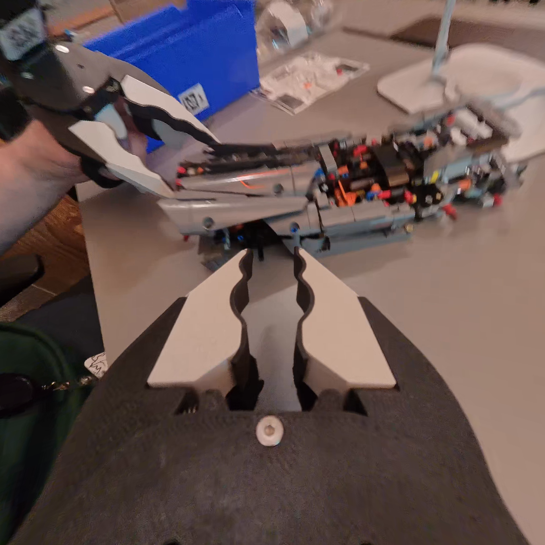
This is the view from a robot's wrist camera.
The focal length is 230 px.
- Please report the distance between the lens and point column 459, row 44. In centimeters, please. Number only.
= 35.4
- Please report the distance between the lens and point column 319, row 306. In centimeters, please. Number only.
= 8.9
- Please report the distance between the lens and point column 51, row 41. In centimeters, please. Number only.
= 20.3
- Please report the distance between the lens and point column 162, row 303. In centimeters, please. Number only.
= 21.8
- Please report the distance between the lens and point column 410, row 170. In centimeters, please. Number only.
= 18.8
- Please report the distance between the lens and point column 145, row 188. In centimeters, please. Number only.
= 21.7
